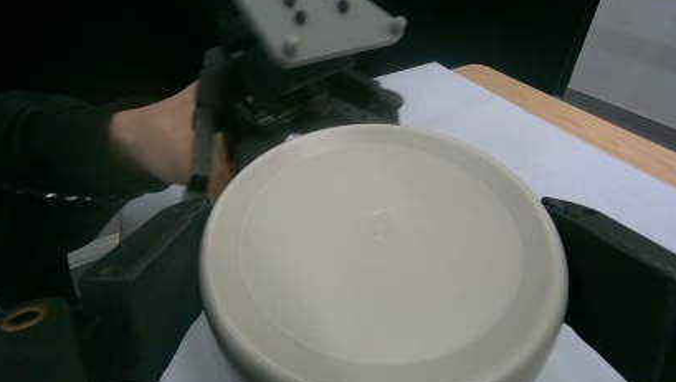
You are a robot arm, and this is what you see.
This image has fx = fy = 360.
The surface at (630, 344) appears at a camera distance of 6.6 cm.
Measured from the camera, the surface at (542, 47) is 125.1 cm away.
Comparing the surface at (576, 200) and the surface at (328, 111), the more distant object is the surface at (576, 200).
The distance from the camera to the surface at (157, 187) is 24.7 cm.
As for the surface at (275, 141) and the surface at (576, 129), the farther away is the surface at (576, 129).
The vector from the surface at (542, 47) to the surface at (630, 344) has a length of 146.0 cm.
